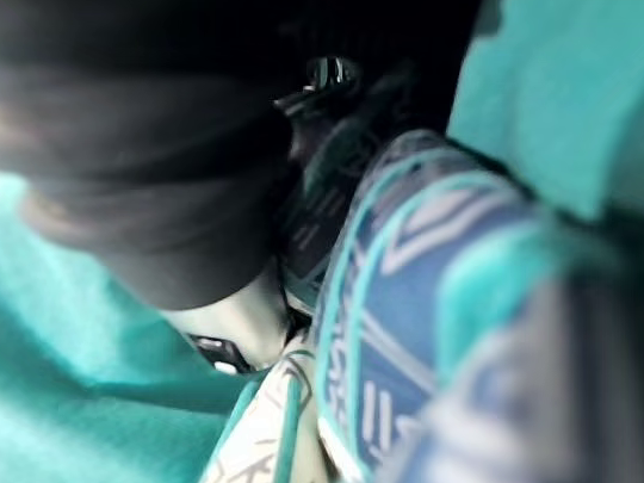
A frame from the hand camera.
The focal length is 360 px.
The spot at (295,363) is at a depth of 6.6 cm.
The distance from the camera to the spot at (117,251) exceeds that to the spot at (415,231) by 2.3 cm.
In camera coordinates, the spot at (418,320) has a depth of 4.6 cm.
